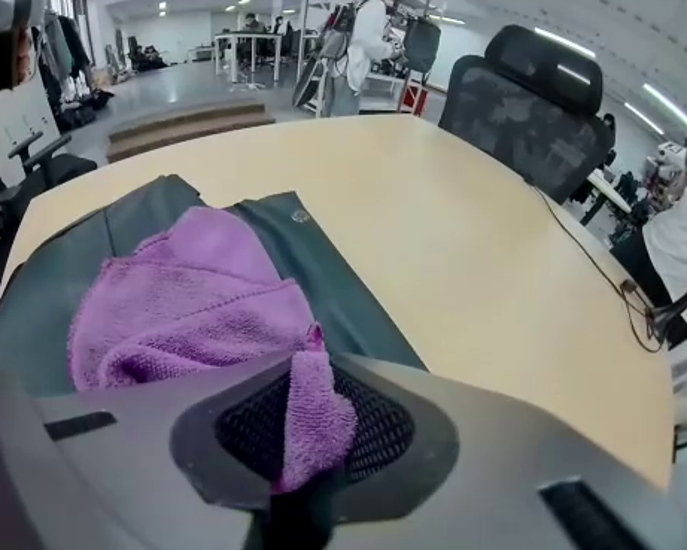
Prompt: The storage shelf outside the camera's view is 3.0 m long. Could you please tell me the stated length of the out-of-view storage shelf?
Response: The stated length of the storage shelf is 3.0 m.

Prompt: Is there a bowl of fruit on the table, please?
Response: No, there is no bowl of fruit on the table.

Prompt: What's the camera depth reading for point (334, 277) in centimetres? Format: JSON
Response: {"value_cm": 19.2}

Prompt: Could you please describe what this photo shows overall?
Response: The photo shows a large light wooden table in a bright, open indoor workspace, with a purple cloth resting on dark green material and part of a grey device in the foreground. A black mesh chair stands at the far side of the table. People, other furniture and hanging clothes can be seen in the background.

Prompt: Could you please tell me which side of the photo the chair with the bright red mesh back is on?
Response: The mesh-backed chair is on the right side, but its back is black rather than red.

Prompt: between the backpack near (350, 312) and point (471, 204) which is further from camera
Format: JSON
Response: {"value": "point (471, 204)"}

